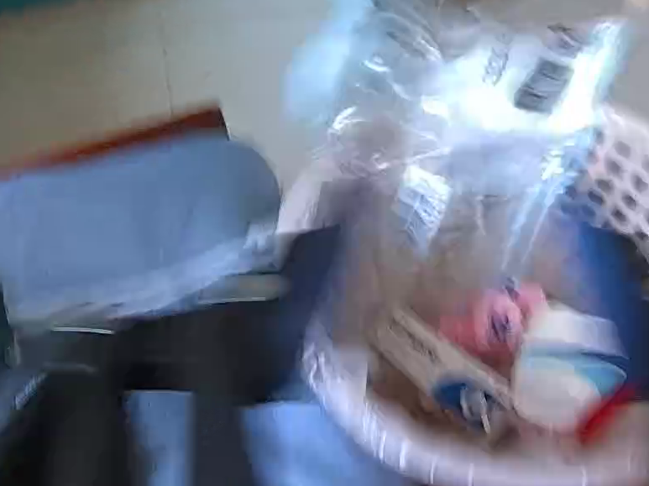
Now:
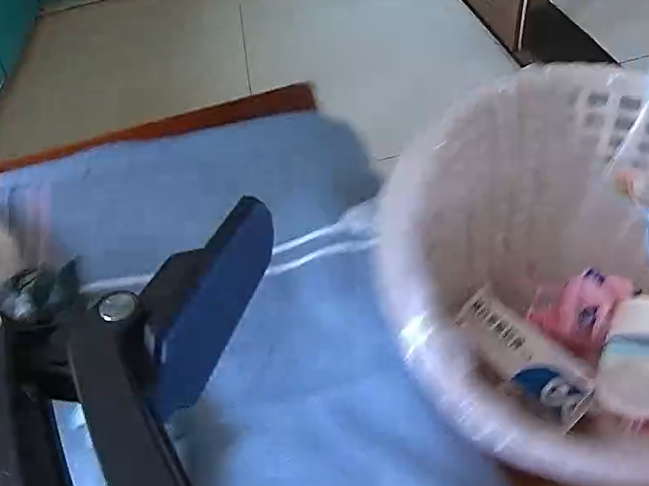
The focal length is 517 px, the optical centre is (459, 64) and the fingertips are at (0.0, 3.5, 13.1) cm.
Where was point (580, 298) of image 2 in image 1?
[492, 308]
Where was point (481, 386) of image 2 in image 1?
[393, 403]
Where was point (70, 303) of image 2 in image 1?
out of view
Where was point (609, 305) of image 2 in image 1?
[521, 313]
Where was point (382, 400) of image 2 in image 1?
[293, 420]
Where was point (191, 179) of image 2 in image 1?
[105, 204]
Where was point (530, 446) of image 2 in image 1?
[449, 462]
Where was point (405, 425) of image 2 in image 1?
[318, 443]
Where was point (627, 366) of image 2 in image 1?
[545, 378]
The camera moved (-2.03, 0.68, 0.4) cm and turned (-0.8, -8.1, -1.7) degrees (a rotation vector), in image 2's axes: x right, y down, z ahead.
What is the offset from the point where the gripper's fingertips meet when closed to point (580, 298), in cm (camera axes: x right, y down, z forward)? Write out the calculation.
Match in image 1: (492, 308)
Lens distortion: too large to triangulate
Depth by eye ≈ 33.9 cm
Right of the camera ≈ 8.7 cm
Down from the camera ≈ 16.9 cm
From the fingertips = (right, down, depth) - fingertips = (8.7, 16.9, 33.9) - (0.0, 3.5, 13.1) = (8.7, 13.4, 20.8) cm
Between the fingers? no
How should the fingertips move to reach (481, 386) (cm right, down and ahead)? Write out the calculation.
Match in image 1: (393, 403)
Lens distortion: too large to triangulate
Depth by eye ≈ 17.4 cm
Right of the camera ≈ 0.9 cm
Down from the camera ≈ 12.6 cm
From the fingertips = (right, down, depth) - fingertips = (0.9, 12.6, 17.4) - (0.0, 3.5, 13.1) = (0.9, 9.1, 4.3) cm
Between the fingers? no
